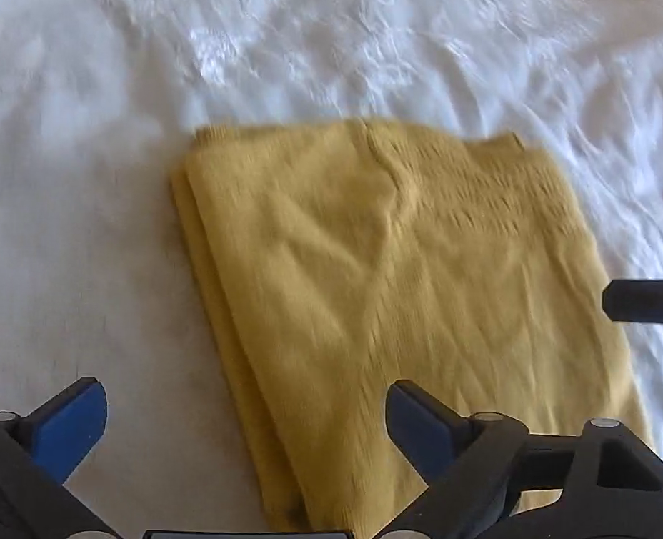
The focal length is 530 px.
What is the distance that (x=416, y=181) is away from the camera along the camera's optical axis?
23.3cm

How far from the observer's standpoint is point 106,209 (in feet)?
0.62

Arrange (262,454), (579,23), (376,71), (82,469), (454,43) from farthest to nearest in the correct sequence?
1. (579,23)
2. (454,43)
3. (376,71)
4. (262,454)
5. (82,469)

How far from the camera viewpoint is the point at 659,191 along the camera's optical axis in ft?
1.26

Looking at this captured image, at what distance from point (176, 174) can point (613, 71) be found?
43.6cm

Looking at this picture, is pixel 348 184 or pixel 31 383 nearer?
pixel 31 383

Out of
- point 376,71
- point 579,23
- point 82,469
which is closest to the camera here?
point 82,469

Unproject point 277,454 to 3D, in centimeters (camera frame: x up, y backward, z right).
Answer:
(-6.1, -16.7, -1.6)

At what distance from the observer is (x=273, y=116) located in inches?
9.62

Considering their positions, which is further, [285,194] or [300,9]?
[300,9]

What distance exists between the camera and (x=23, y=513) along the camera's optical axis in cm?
6.0

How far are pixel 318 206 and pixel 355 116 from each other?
84 millimetres

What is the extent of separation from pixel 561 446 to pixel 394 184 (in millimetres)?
152

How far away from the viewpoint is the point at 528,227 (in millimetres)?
247

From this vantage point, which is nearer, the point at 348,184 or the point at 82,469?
the point at 82,469

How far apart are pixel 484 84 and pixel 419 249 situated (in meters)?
0.18

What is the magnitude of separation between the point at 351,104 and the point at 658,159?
323mm

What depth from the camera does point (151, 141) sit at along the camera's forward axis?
0.21 m

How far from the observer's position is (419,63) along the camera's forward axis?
0.32 meters

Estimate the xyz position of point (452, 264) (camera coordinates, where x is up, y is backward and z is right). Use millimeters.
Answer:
(2, -217, 51)

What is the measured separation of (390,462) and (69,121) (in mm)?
187

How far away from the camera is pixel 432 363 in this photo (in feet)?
0.62

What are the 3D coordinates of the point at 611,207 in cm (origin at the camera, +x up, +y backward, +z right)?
(4.1, -32.8, 19.5)
